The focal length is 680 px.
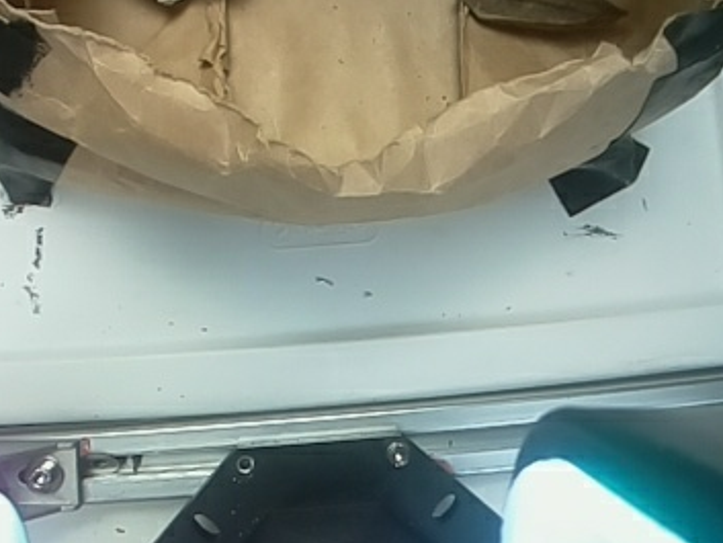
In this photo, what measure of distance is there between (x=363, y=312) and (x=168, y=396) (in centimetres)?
9.0

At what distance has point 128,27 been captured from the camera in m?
0.28

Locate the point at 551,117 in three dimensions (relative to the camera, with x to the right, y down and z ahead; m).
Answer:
(0.048, -0.039, 0.178)

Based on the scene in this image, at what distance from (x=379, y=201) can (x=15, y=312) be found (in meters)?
0.18

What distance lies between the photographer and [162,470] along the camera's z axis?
0.919 ft

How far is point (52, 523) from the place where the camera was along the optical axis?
275 mm

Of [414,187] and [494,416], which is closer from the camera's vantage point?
[414,187]

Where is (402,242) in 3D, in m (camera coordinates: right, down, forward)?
(0.018, -0.012, 0.296)

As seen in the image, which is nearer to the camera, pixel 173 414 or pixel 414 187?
pixel 414 187

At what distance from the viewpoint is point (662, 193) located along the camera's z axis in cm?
31.5

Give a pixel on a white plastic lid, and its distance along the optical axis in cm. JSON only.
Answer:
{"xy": [316, 320], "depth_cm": 29.0}

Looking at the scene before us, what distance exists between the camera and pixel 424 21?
0.30 m

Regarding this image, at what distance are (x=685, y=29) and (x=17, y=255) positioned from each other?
25.4 cm

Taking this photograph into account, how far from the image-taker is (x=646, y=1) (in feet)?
0.93

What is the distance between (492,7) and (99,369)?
0.23 metres

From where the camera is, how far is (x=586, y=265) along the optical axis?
12.16 inches

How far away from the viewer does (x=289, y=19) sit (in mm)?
289
